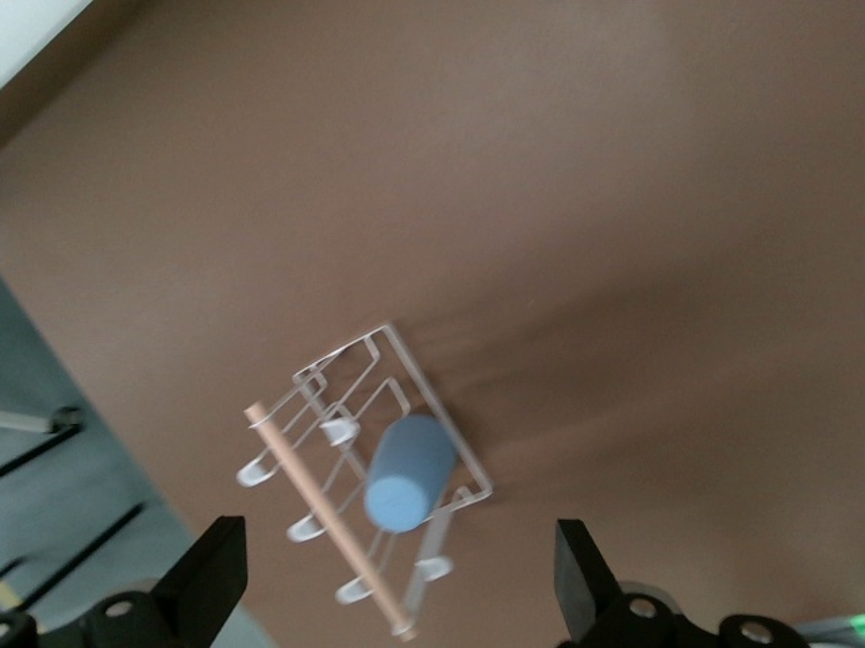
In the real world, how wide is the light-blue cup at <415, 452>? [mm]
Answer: Approx. 71mm
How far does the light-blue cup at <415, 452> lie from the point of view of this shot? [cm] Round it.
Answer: Approx. 48cm
